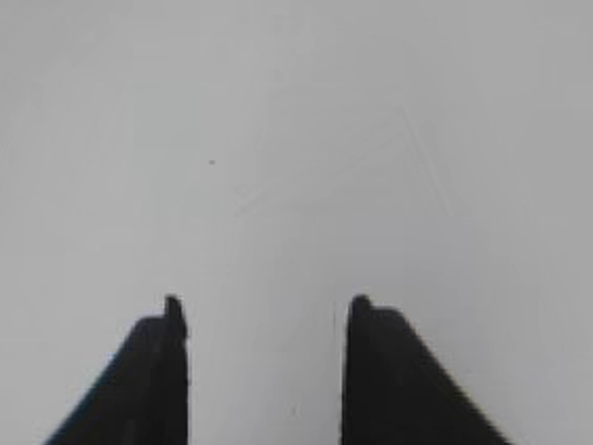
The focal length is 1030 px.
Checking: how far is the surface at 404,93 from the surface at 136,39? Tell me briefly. Estimated: 11.6 centimeters.
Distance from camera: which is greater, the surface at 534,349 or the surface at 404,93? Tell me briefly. It's the surface at 404,93.
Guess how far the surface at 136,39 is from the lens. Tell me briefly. About 43.6 centimeters from the camera.
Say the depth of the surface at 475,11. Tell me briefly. Estimated at 45.0 centimeters.
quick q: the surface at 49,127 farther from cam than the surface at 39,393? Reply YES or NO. YES
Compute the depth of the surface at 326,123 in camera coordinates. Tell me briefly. 41.6 centimeters or so.
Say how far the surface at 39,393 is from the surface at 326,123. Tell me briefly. They're about 15.2 centimeters apart.
